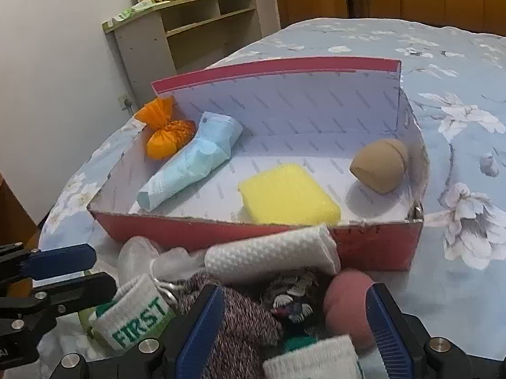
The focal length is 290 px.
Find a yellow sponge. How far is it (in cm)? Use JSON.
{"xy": [289, 200], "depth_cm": 21.4}
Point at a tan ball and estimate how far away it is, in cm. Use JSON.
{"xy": [380, 165], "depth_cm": 20.5}
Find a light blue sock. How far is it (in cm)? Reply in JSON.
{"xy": [194, 160], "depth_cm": 26.3}
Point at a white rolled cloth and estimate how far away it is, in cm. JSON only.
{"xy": [273, 256], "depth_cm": 15.2}
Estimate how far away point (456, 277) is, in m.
0.166
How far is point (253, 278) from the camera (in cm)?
16.4
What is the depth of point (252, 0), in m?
1.697
